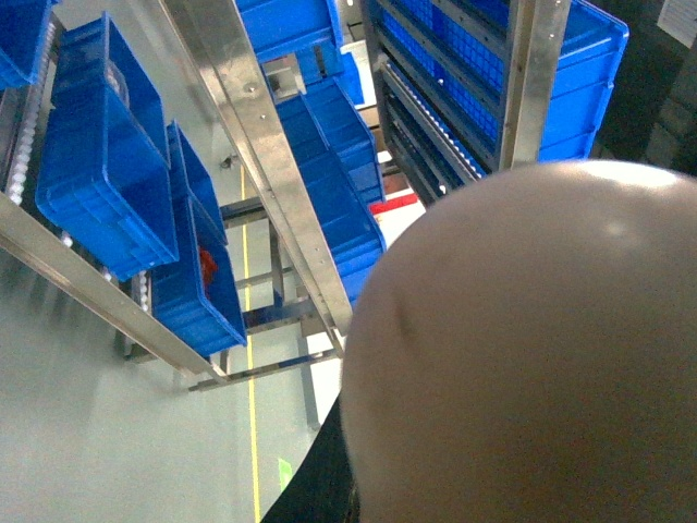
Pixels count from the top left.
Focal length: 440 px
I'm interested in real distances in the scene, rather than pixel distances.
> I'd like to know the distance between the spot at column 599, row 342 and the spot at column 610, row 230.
approximately 2 centimetres
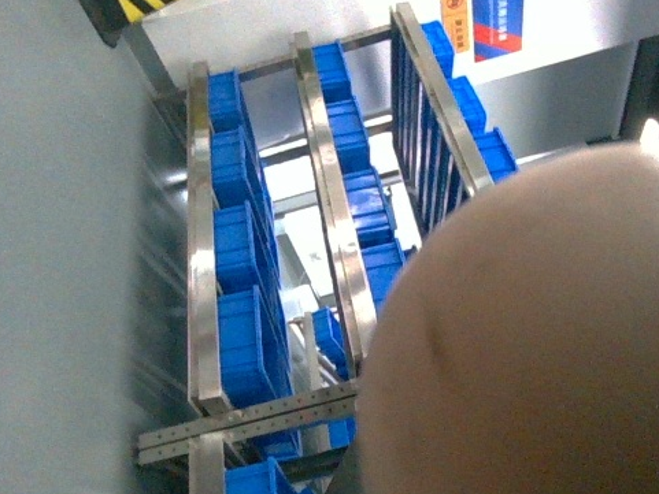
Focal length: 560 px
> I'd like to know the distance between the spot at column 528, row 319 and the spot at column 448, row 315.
approximately 1 centimetre
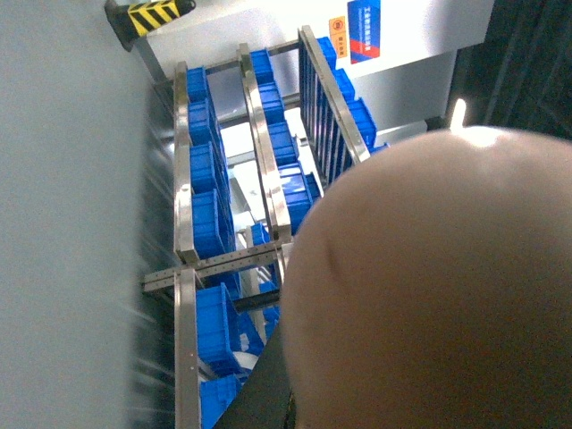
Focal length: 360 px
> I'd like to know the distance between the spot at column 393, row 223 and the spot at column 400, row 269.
approximately 1 centimetre
